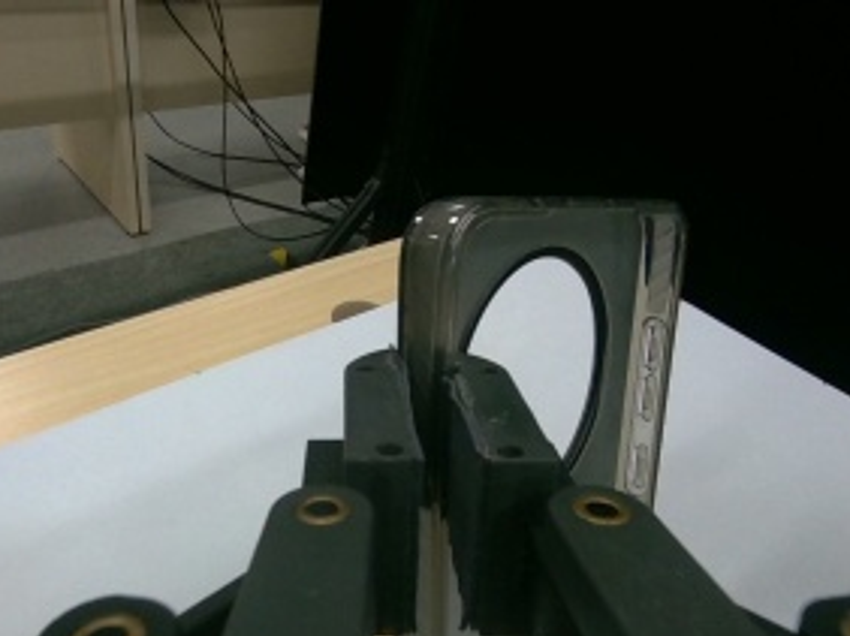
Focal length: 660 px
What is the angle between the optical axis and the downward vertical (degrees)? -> 54°.
